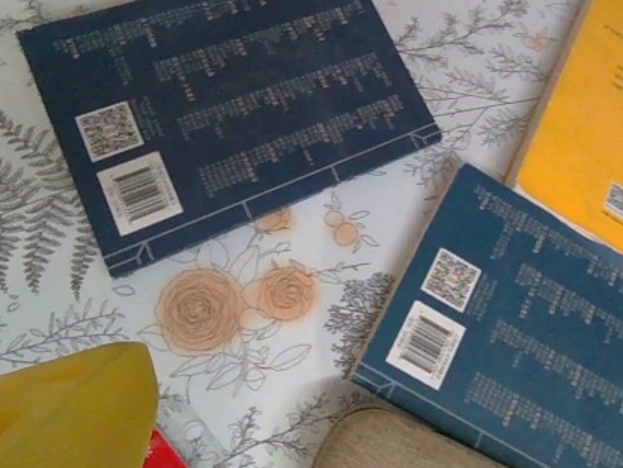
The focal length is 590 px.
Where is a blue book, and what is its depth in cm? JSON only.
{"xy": [209, 104], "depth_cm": 30.2}
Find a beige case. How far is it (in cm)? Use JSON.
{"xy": [381, 459], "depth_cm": 24.5}
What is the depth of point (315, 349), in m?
0.285
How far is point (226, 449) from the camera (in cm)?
26.2
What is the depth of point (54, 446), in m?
0.068
